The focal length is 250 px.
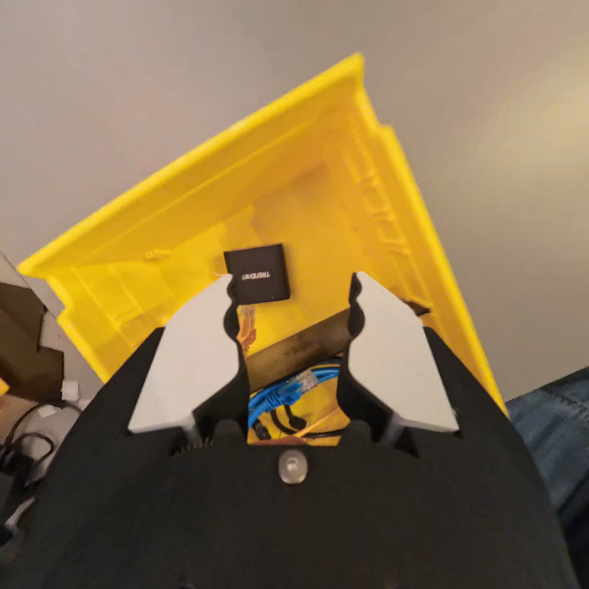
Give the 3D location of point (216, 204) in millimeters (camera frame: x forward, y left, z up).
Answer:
(190, 60, 69)

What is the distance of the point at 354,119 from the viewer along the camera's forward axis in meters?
0.137

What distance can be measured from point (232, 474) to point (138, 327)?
0.177 meters

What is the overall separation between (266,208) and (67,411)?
1.100 ft

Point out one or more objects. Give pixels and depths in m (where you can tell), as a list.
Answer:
- orange ethernet cord (248, 328)
- dark divider panel (299, 345): 0.215 m
- small black switch (258, 275): 0.219 m
- yellow bin (318, 165): 0.215 m
- blue ethernet cord (280, 395)

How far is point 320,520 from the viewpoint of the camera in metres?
0.042

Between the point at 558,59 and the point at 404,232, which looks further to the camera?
the point at 558,59

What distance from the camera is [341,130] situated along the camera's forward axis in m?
0.157

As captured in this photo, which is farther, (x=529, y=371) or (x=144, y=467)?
(x=529, y=371)

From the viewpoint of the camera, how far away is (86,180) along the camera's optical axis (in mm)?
228

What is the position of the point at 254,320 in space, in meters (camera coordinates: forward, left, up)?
(0.248, 0.040, -0.026)

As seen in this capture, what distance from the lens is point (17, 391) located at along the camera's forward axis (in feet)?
0.947

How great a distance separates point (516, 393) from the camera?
264 mm

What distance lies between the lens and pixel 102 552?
0.039m

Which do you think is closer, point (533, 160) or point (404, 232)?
point (404, 232)

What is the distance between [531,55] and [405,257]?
20.8 cm

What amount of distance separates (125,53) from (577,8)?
0.361 meters

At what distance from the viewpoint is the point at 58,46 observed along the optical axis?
0.205m
